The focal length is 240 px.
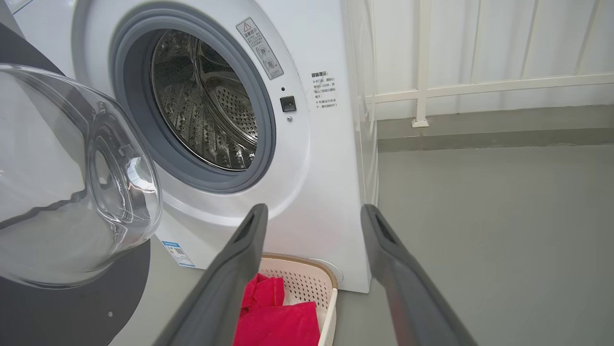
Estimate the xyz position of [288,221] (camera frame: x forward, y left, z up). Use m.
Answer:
(0.486, 0.033, -0.060)

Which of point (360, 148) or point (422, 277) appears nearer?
point (422, 277)

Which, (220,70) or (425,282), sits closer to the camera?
(425,282)

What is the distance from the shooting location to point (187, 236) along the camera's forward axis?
647 mm

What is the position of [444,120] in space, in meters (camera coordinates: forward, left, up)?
(1.206, -0.728, 0.371)

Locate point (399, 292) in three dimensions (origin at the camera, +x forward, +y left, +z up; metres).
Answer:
(0.068, -0.028, -0.029)

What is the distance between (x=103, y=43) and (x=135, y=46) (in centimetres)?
6.0

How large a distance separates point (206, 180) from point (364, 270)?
0.41m

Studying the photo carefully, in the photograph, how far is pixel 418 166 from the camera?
1.03m

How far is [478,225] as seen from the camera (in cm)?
68.8

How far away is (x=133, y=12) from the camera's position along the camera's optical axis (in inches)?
13.98

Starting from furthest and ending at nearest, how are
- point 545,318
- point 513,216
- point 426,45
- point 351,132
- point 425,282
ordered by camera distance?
point 426,45
point 513,216
point 545,318
point 351,132
point 425,282

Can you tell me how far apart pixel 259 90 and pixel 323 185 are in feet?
0.60

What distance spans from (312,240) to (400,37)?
1111 millimetres

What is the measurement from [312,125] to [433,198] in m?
0.67

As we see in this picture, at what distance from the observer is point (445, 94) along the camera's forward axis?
1099 mm

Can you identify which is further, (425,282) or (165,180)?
(165,180)

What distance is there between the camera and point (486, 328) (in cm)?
45.7

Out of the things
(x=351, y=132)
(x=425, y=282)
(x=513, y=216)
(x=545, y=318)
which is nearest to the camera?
(x=425, y=282)

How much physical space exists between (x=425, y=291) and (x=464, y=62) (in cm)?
138.1

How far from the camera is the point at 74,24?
384 mm

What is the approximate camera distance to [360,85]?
1.195 ft

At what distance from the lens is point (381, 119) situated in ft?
4.42
